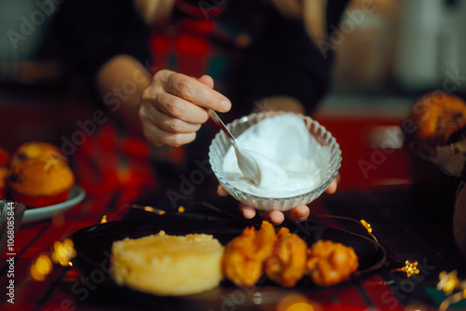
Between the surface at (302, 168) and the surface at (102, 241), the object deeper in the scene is the surface at (302, 168).
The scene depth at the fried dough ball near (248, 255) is 47 cm.
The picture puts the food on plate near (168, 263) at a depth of 46 cm.
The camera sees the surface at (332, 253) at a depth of 47 cm.
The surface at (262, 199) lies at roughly 53 cm from the camera.
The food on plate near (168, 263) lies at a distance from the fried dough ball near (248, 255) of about 6 cm.
